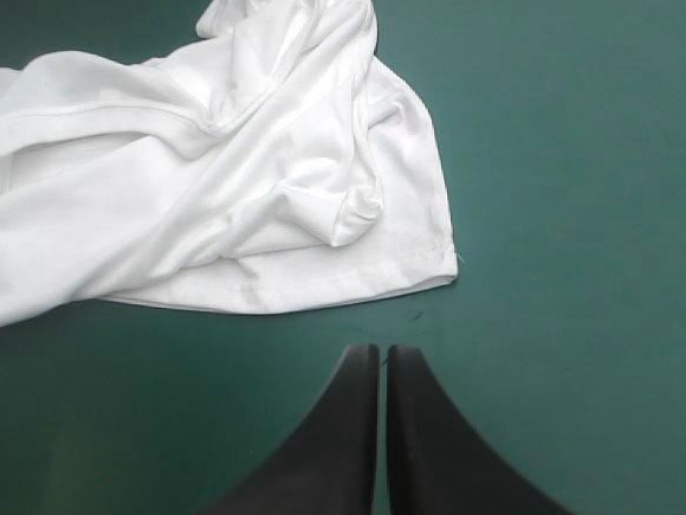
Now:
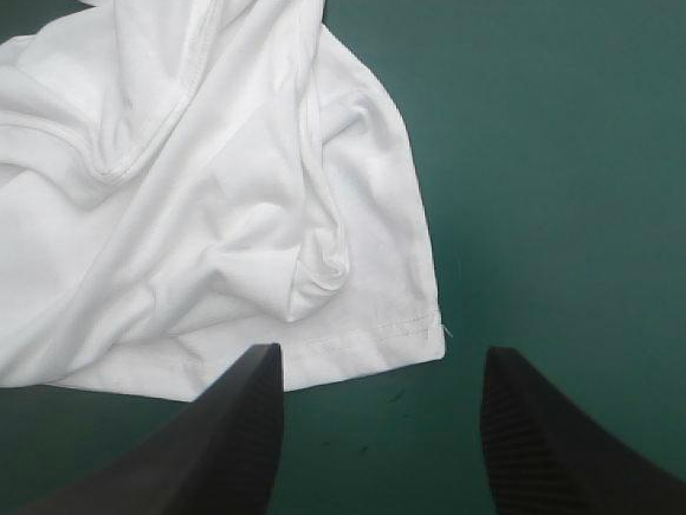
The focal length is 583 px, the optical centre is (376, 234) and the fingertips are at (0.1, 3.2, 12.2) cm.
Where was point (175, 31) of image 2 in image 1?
[274, 46]
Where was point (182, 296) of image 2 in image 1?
[250, 219]
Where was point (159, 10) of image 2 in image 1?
[264, 33]
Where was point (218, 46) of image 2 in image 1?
[299, 60]
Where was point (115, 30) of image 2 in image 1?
[230, 47]
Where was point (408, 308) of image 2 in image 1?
[428, 241]
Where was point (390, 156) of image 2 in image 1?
[418, 136]
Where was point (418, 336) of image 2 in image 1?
[435, 259]
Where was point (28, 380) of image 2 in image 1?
[110, 288]
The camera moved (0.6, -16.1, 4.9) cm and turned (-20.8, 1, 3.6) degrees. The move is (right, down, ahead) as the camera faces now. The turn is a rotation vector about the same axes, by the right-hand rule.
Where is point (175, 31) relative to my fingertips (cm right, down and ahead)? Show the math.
In image 1: (274, 46)
Lens distortion: small
Without the rotation = (274, 46) rotated by (20.8, -1, -3.6) degrees = (218, -224)
Shift in y = -224 - 31 = -255 px
Pixels from centre = -224 - 234 = -458 px
Depth = (focal length · move down - pixels from centre · move ahead) / shift = (583 · (-16.1) - (-458) · 4.9) / (-255) = (-9386.3 - (-2244.2)) / (-255) = -7142.1 / (-255) = 28.0 cm
Right of the camera ≈ -9.6 cm
Down from the camera ≈ -9.6 cm
From the fingertips = (right, down, depth) - fingertips = (-9.6, -9.6, 28.0) - (0.1, 3.2, 12.2) = (-9.7, -12.8, 15.8) cm
Between the fingers? no
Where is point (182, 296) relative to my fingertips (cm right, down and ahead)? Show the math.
In image 1: (250, 219)
Lens distortion: small
Without the rotation = (250, 219) rotated by (20.8, -1, -3.6) degrees = (221, 4)
Shift in y = 4 - 296 = -292 px
Pixels from centre = 4 - 234 = -230 px
Depth = (focal length · move down - pixels from centre · move ahead) / shift = (583 · (-16.1) - (-230) · 4.9) / (-292) = (-9386.3 - (-1127)) / (-292) = -8259.3 / (-292) = 28.3 cm
Right of the camera = (x - centre x) · depth / focal length = (182 - 376) · 28.3 / 583 = -9.4 cm
Down from the camera = (y - centre y) · depth / focal length = (296 - 234) · 28.3 / 583 = 3.0 cm
From the fingertips = (right, down, depth) - fingertips = (-9.4, 3.0, 28.3) - (0.1, 3.2, 12.2) = (-9.5, -0.2, 16.1) cm
Between the fingers? no
